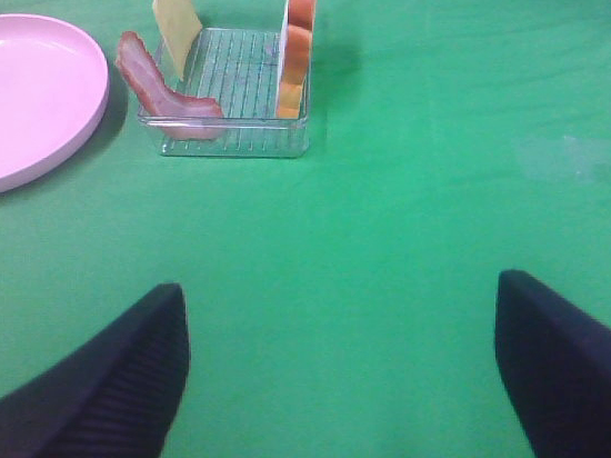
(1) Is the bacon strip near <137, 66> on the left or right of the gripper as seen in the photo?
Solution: left
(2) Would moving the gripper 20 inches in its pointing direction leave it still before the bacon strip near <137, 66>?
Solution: no
